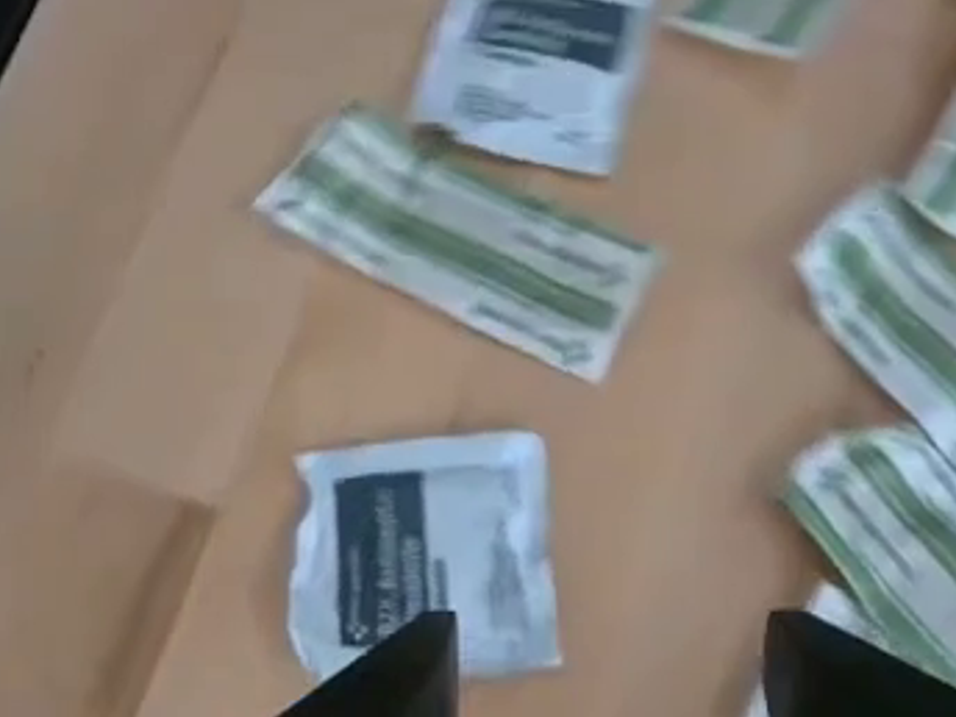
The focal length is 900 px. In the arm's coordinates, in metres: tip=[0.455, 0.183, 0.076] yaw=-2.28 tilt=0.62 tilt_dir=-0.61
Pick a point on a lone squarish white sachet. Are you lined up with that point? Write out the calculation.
Lone squarish white sachet: pixel (421, 554)
Going straight down, the gripper lands at: (618, 675)
Gap right in the image ≈ -0.041 m
Gap up in the image ≈ 0.026 m
Image right, in the arm's axes = (cos(yaw), sin(yaw)) = (cos(-2.28), sin(-2.28)) = (-0.651, -0.759)
Image up, in the arm's axes = (-sin(yaw), cos(yaw)) = (0.759, -0.651)
Move = gap right × image right + gap up × image up = -0.041 × (-0.651, -0.759) + 0.026 × (0.759, -0.651) = (0.046, 0.014) m
New position = tip + move = (0.455, 0.183) + (0.046, 0.014) = (0.501, 0.197) m
Length of the move = √(0.046² + 0.014²) = 0.048 m
Lined up (within 0.02 m)? 0.048 ≥ 0.02, so no
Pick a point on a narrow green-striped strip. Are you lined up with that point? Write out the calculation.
Narrow green-striped strip: pixel (451, 245)
Going straight down, the gripper lands at: (618, 675)
Gap right in the image ≈ -0.035 m
Gap up in the image ≈ 0.096 m
Image right, in the arm's axes = (cos(yaw), sin(yaw)) = (cos(-2.28), sin(-2.28)) = (-0.651, -0.759)
Image up, in the arm's axes = (-sin(yaw), cos(yaw)) = (0.759, -0.651)
Move = gap right × image right + gap up × image up = -0.035 × (-0.651, -0.759) + 0.096 × (0.759, -0.651) = (0.096, -0.036) m
New position = tip + move = (0.455, 0.183) + (0.096, -0.036) = (0.551, 0.147) m
Length of the move = √(0.096² + (-0.036)²) = 0.103 m
Lined up (within 0.02 m)? 0.103 ≥ 0.02, so no
